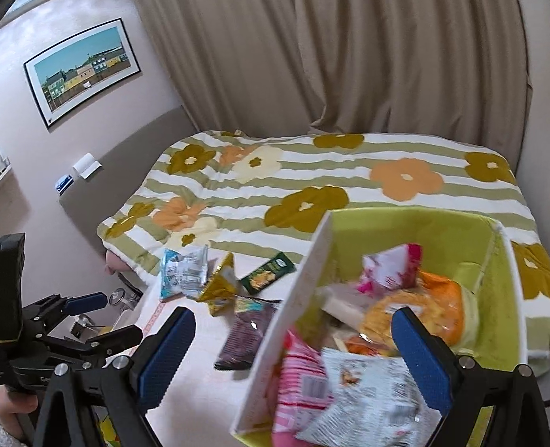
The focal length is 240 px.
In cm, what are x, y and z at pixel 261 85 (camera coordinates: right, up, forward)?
(-9.8, 88.1, 135.7)

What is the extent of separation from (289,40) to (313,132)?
0.589 meters

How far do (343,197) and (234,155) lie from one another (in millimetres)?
808

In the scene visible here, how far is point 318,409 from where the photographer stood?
0.564ft

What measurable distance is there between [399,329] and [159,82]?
6.411ft

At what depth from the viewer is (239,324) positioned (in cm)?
30.2

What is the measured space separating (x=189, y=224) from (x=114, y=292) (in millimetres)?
827

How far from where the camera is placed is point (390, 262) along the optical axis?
0.914 ft

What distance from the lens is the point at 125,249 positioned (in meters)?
0.872

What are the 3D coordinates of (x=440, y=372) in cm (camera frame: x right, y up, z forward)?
(5.4, -4.8, 5.5)

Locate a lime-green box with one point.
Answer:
[504, 288]

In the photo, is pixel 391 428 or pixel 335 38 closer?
pixel 391 428

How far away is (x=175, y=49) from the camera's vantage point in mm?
1294

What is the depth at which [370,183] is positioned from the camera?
84.9cm

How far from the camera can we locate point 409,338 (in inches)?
3.21

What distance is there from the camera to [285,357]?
215 mm

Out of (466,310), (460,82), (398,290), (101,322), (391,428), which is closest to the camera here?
(391,428)

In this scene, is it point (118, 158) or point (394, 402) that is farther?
point (118, 158)
